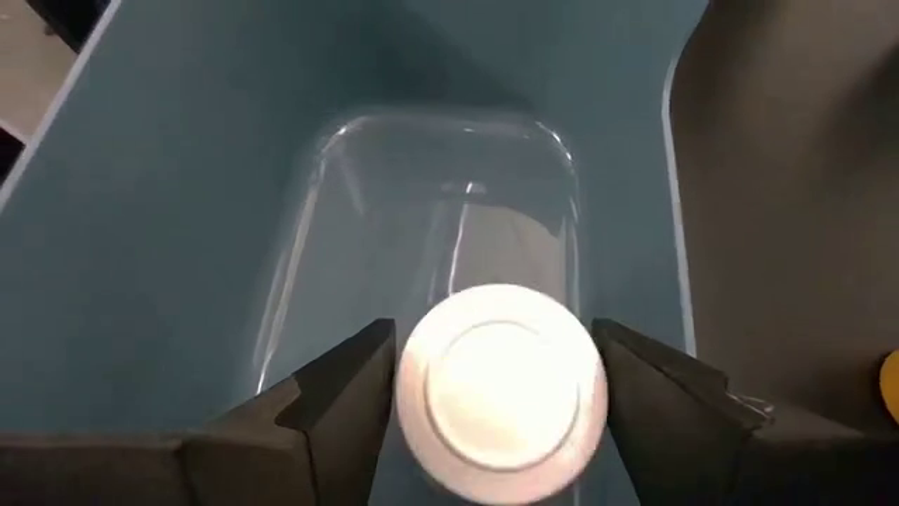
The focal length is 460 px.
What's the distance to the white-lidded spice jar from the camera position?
Depth: 0.078 metres.
